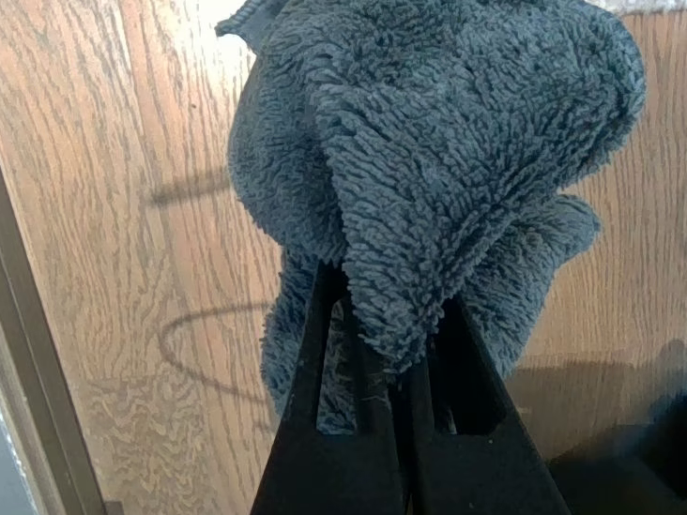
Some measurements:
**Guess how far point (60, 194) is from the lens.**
47.8 cm.

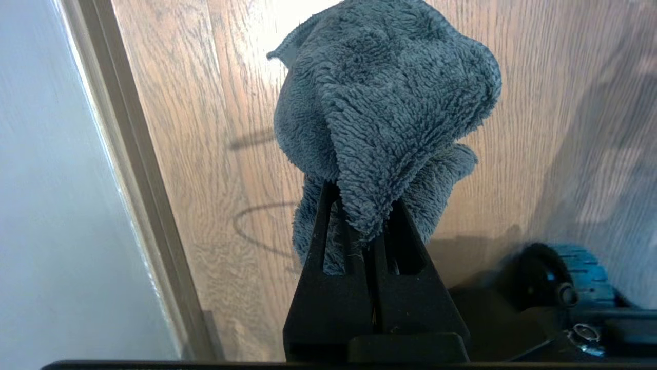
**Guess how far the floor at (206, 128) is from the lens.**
47.2 cm.

